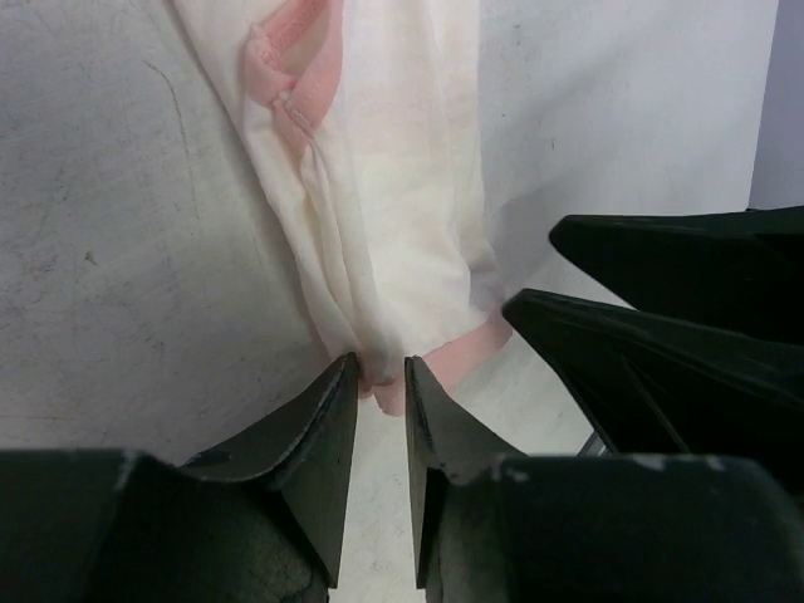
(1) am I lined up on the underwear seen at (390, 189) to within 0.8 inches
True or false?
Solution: false
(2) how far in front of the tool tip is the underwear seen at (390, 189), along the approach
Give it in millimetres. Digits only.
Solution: 38
